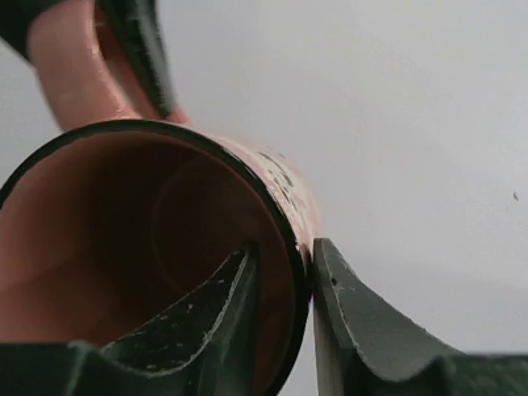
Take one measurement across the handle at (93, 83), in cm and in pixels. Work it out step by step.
Real size ≈ 2.8 cm
Edge pixels: (52, 115), (126, 58)
Apparent size = √((126 - 52)² + (115 - 58)²) = 93 px
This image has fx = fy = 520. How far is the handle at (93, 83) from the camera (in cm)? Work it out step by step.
Distance = focal length · real size / apparent size = 520 · 2.8 / 93 = 15.7 cm
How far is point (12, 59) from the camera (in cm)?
55.3
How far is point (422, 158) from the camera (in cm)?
66.7
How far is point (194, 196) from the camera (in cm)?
19.5
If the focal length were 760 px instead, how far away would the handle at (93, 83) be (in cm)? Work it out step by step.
Distance = focal length · real size / apparent size = 760 · 2.8 / 93 = 22.9 cm
